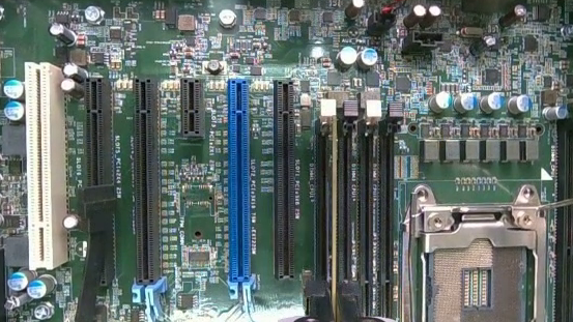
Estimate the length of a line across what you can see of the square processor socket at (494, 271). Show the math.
True size ≈ 7.2 cm
Edges: (410, 271), (546, 271)
Size in pixels = 546 − 410 = 136 px
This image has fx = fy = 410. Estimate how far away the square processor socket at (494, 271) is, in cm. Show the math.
Depth = focal length × true size ÷ size in pixels = 410 × 7.2 ÷ 136 = 21.7 cm
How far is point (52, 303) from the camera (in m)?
0.185
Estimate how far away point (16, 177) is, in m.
0.181
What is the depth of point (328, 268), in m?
0.195
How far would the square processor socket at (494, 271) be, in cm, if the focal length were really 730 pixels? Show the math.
Depth = focal length × true size ÷ size in pixels = 730 × 7.2 ÷ 136 = 38.6 cm
